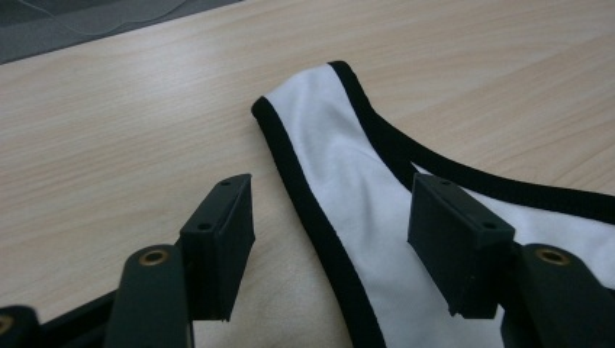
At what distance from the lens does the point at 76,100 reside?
152 millimetres

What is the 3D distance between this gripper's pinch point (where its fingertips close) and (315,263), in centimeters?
2.7

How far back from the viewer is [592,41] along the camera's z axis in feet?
0.616

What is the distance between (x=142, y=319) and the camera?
51mm

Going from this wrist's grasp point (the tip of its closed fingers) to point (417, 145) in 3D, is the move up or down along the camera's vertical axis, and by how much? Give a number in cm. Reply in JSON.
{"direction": "up", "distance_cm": 2.1}

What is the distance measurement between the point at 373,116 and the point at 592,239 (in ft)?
0.335

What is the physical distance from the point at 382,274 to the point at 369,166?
0.153 feet

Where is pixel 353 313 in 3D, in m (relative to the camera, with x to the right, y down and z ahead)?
(0.016, 0.048, 0.107)

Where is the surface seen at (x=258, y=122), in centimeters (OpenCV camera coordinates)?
(-2.2, -2.4, 14.4)

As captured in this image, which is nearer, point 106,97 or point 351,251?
point 351,251

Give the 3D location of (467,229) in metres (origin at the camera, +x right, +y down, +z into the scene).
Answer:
(0.036, 0.013, 0.071)

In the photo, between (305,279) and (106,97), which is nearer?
(305,279)

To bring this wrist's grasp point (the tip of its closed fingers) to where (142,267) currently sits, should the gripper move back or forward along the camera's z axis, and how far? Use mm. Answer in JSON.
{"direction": "back", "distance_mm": 51}

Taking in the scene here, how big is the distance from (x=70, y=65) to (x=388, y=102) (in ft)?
0.544

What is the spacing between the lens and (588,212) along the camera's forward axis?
0.425 feet

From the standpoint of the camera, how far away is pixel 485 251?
6.8 centimetres

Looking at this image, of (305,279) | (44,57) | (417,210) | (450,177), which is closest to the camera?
(417,210)

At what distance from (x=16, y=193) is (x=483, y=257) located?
16.7cm

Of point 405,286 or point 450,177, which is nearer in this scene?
point 405,286

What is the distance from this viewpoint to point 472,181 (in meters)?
0.136

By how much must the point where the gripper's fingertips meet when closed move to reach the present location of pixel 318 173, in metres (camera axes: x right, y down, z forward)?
(-0.005, -0.008, 0.022)

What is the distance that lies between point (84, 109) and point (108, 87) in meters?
0.016

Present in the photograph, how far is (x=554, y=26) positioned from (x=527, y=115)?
84 millimetres

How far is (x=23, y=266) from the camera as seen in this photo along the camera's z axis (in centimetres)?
11.2

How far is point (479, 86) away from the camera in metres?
0.165

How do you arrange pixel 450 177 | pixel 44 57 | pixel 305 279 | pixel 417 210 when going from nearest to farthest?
1. pixel 417 210
2. pixel 305 279
3. pixel 450 177
4. pixel 44 57

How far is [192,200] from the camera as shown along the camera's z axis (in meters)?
0.127
